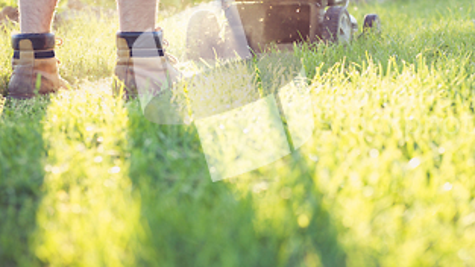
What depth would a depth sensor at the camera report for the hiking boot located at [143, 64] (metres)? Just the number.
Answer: 1.61
